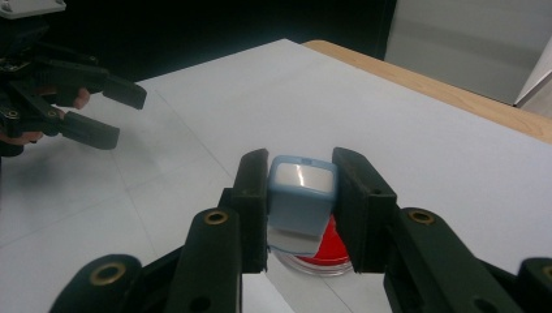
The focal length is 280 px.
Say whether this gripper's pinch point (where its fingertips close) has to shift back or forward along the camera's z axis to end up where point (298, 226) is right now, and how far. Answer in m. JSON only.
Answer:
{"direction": "back", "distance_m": 0.020}

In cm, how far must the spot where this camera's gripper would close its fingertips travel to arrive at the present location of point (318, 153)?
20.4

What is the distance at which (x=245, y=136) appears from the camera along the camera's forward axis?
1.122ft

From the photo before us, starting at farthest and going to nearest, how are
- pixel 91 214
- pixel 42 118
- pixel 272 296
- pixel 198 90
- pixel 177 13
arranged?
pixel 177 13
pixel 198 90
pixel 91 214
pixel 42 118
pixel 272 296

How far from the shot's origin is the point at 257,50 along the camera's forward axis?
1.812ft

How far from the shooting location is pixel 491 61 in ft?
4.50

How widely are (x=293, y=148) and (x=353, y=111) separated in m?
0.11

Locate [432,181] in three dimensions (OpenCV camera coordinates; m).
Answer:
(0.152, 0.025, 0.272)

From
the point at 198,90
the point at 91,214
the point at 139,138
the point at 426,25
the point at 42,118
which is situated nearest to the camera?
the point at 42,118

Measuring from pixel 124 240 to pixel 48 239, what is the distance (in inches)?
2.67

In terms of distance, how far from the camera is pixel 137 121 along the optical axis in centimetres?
37.7

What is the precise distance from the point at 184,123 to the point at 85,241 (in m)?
0.18

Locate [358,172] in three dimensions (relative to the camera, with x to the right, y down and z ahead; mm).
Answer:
(24, 5, 83)

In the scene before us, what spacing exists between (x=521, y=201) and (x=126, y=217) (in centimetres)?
35.5

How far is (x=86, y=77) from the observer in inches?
10.76

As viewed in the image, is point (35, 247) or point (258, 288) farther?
point (35, 247)

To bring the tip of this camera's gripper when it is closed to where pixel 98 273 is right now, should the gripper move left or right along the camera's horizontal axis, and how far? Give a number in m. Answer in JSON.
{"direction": "left", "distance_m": 0.044}

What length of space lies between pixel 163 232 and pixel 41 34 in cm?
19.3

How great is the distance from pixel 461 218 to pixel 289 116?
218 mm

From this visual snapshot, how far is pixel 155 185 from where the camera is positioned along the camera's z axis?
28.5 cm

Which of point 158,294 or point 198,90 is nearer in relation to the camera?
point 158,294

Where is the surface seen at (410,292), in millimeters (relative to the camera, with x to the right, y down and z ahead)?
(31, 31, 64)

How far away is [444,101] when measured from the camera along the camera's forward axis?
419 mm

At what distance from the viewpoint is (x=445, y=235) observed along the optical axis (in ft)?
0.20

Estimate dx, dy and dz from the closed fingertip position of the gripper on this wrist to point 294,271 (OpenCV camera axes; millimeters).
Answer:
(6, 80, 98)

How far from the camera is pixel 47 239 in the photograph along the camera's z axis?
9.54 inches

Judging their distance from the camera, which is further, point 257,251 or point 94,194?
point 94,194
